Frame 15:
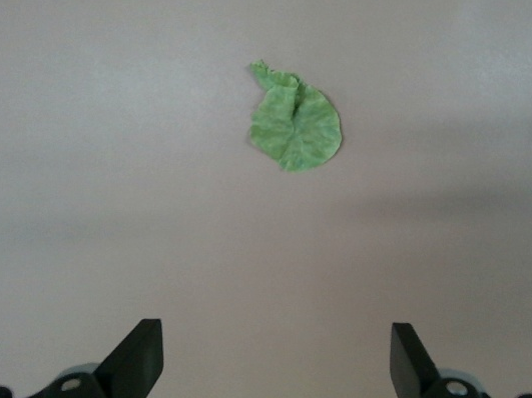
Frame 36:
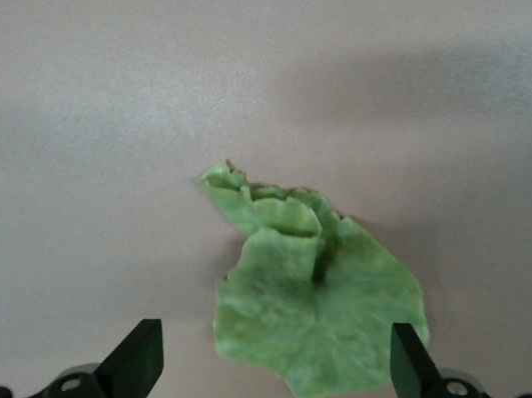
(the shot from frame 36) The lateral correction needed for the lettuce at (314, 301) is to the right.
